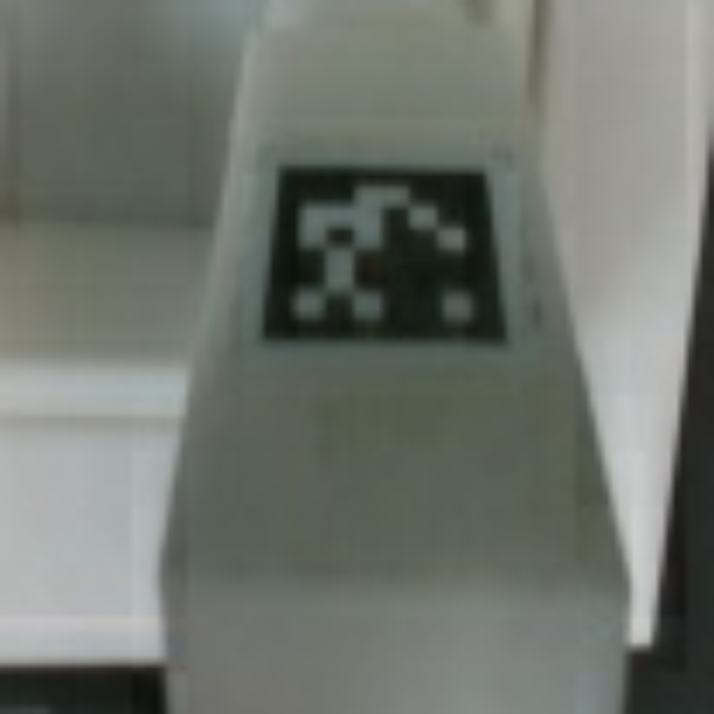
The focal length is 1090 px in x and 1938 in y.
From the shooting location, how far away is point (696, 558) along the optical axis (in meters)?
0.186

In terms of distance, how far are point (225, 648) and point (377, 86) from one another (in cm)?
4.2

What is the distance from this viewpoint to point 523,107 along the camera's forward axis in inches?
3.92

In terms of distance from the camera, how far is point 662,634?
0.190 metres

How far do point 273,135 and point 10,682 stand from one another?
0.096 m

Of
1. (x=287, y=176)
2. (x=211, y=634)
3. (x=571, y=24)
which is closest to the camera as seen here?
(x=211, y=634)

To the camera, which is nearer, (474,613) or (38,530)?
(474,613)

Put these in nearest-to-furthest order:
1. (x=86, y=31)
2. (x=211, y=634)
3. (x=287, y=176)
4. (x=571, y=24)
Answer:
1. (x=211, y=634)
2. (x=287, y=176)
3. (x=571, y=24)
4. (x=86, y=31)

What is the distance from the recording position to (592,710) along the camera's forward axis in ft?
0.241

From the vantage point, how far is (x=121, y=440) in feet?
0.462

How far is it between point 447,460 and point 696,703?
13.3cm

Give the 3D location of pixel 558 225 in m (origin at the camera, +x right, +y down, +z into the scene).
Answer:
(0.025, -0.009, 0.138)

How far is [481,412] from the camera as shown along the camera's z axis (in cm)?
7.7

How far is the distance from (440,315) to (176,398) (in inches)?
2.62

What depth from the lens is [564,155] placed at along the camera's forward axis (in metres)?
0.135

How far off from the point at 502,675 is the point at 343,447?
0.53 inches

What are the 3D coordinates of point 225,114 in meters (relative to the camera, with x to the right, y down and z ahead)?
(-0.019, -0.020, 0.159)

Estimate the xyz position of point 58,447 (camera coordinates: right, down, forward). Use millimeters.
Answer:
(-38, 7, 140)

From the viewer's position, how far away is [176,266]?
15.6 centimetres

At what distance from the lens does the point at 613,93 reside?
13.3cm

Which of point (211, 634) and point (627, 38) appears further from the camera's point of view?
point (627, 38)

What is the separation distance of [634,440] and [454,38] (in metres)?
0.045

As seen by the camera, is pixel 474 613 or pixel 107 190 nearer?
pixel 474 613
